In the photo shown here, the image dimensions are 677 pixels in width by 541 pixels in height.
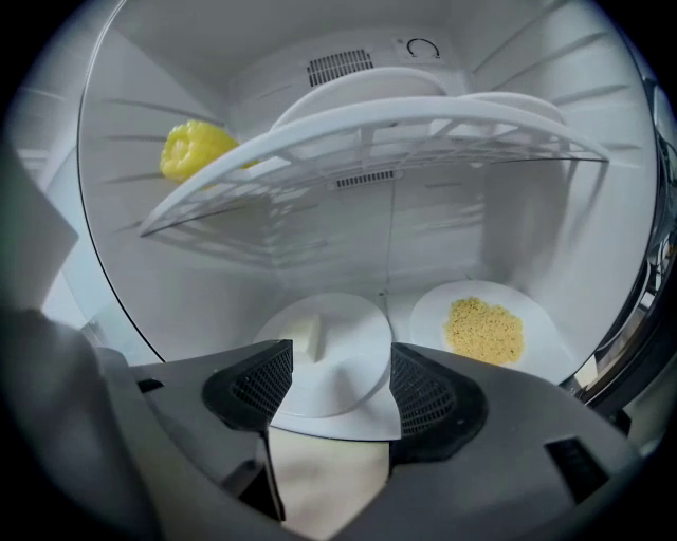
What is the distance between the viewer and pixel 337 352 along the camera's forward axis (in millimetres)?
145

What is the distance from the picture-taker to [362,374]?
12.0 centimetres

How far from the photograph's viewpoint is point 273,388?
70 millimetres

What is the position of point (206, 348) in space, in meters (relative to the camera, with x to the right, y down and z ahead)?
(-0.136, 0.083, 0.125)

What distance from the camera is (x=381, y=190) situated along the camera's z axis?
7.88 inches

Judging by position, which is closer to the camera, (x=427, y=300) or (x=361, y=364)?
(x=361, y=364)

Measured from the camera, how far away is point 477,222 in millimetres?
186

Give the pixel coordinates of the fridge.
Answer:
(158, 263)

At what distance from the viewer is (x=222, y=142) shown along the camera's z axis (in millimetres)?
76

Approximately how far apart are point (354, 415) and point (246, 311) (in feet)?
0.575

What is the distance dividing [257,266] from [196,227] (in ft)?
0.349

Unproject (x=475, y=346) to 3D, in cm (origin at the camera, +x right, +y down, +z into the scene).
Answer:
(11.7, 6.8, 10.6)

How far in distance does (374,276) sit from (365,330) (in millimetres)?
103

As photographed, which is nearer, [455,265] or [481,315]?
[481,315]

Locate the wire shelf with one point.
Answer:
(371, 133)

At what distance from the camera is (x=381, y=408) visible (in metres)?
0.096

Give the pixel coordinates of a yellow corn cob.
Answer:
[196,149]

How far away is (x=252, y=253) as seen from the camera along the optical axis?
219 millimetres

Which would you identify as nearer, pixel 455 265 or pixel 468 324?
pixel 468 324

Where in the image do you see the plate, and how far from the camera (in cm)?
[349, 317], 18.4 cm

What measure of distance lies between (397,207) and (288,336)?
208 mm
